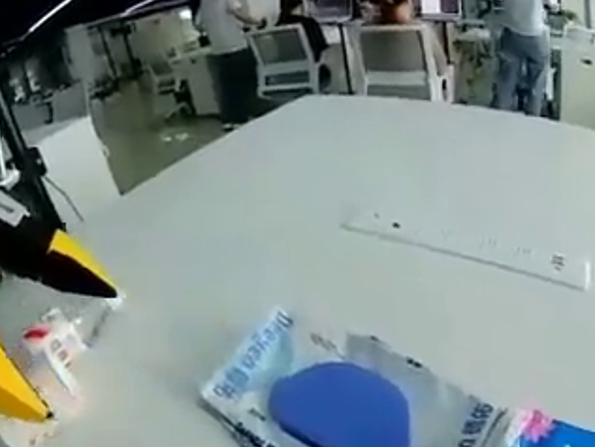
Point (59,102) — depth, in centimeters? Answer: 263.6 centimeters
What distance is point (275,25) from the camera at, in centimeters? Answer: 288.5 centimeters
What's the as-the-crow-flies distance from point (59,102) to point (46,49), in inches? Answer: 85.9 inches
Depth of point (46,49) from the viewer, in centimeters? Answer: 391.5 centimeters
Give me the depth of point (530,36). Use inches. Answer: 80.5 inches
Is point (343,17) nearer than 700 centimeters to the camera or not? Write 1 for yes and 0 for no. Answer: 1
